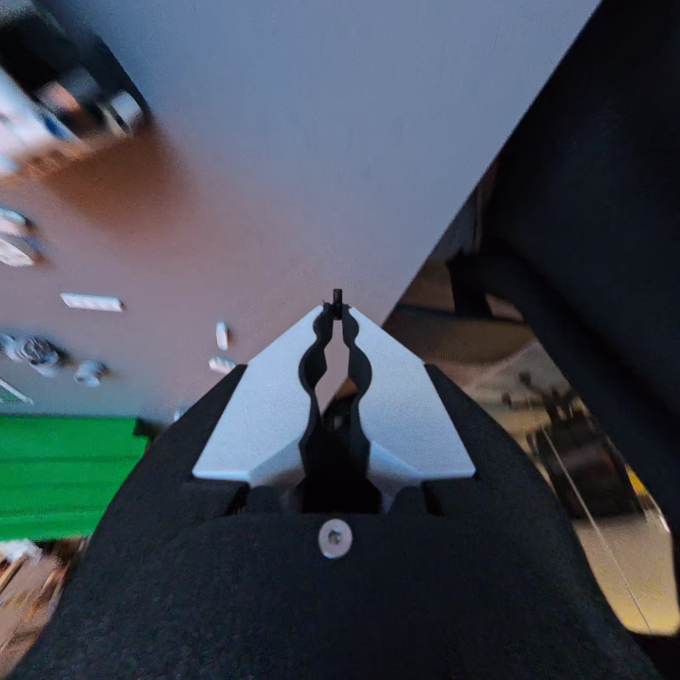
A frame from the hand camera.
[request] between point 327,239 and the tiny black pin @ 337,300 which is further from camera
Use a full sentence.
[reply] Seen from the camera, of point 327,239 and the tiny black pin @ 337,300 the further one is point 327,239.
[request] between point 641,365 and point 39,61 which is further from camera
Use a full sentence.
[reply] Seen from the camera, of point 641,365 and point 39,61 the further one is point 641,365.
[request] between point 317,120 and point 242,438 which is further from camera
Use a full sentence.
[reply] Seen from the camera, of point 317,120 and point 242,438 the further one is point 317,120.
[request] between point 166,212 and point 588,670 which is further from camera
Use a full sentence.
[reply] Seen from the camera, of point 166,212 and point 588,670 the further one is point 166,212.
[request] Give an estimate of the distance between point 317,120 and the tiny black pin @ 337,300. Use a full sentence.
[reply] From point 317,120 to the tiny black pin @ 337,300 it is 0.08 m.
